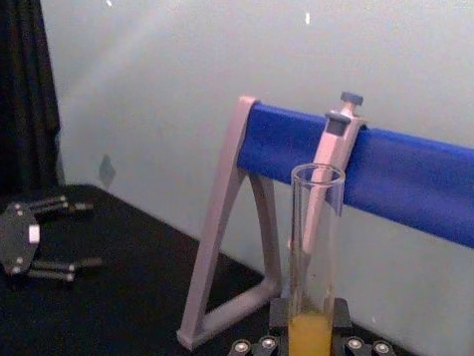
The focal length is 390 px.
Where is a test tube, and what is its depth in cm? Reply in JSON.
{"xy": [316, 294], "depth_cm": 12.9}
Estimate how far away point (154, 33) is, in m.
0.634
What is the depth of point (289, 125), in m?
0.369
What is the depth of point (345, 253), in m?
0.493
